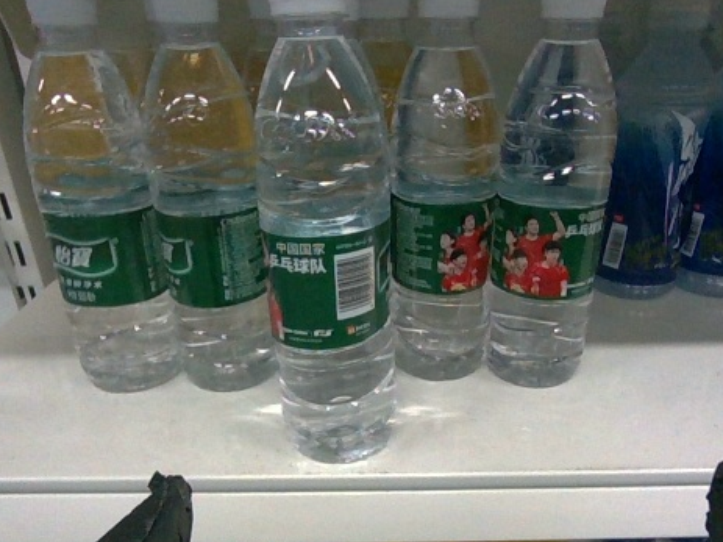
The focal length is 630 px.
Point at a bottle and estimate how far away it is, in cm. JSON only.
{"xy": [81, 116], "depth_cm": 31.9}
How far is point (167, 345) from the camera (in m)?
0.391
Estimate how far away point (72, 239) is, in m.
0.340
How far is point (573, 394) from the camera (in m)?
0.390
